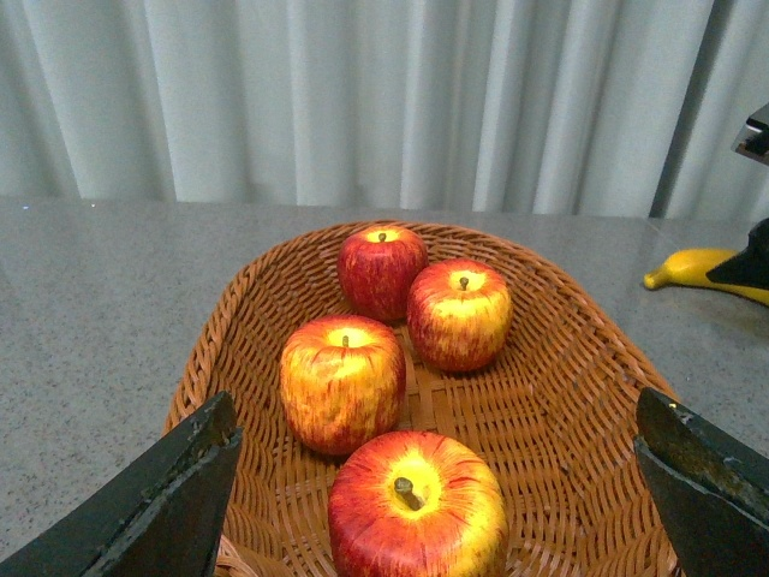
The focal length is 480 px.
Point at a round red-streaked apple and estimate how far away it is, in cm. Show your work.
Position in the image: (415, 501)
Edge pixels: (328, 503), (502, 503)
Apparent size = 502 - 328 = 174 px
Physical size ≈ 6.4 cm
Depth = focal length · physical size / apparent size = 480 · 6.4 / 174 = 17.7 cm
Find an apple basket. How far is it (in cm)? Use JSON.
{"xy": [548, 414], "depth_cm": 29.4}
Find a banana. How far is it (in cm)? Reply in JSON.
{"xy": [685, 269], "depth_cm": 46.6}
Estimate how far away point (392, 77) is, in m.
0.592
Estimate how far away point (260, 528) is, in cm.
21.2
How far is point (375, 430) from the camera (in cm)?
24.4
